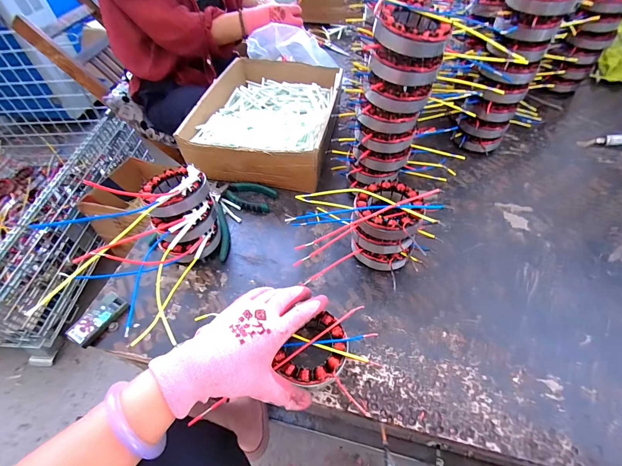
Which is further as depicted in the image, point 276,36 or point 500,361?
point 276,36

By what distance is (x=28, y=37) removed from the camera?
0.793 meters

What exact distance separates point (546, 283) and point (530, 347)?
0.104 metres

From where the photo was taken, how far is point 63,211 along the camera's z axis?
0.909m

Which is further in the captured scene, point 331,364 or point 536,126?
point 536,126

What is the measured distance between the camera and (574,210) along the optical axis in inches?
19.57

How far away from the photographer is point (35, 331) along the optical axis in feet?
2.681

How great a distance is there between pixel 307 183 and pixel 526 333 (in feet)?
1.208

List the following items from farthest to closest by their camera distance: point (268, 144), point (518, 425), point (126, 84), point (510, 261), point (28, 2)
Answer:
point (28, 2) > point (126, 84) > point (268, 144) > point (510, 261) > point (518, 425)

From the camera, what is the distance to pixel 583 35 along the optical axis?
625 mm

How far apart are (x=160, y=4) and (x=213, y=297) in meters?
0.749

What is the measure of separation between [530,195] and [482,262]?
0.189 meters

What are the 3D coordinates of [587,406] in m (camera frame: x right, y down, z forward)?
(0.291, 0.182, 0.322)

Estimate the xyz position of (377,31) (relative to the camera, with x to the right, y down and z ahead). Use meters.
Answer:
(0.077, -0.233, 0.354)

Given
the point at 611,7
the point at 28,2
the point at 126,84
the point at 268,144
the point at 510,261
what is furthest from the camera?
the point at 28,2

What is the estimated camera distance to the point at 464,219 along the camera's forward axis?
0.492 m

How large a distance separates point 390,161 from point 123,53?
2.771ft

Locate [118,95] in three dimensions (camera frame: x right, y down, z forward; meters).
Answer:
(-0.570, -0.407, 0.904)

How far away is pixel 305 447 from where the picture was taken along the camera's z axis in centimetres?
76.1

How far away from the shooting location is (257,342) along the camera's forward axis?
28.5 cm

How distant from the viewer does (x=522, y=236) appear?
0.467 m

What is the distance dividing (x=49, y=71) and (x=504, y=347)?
1837 mm

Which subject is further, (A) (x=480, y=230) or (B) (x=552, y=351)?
(A) (x=480, y=230)
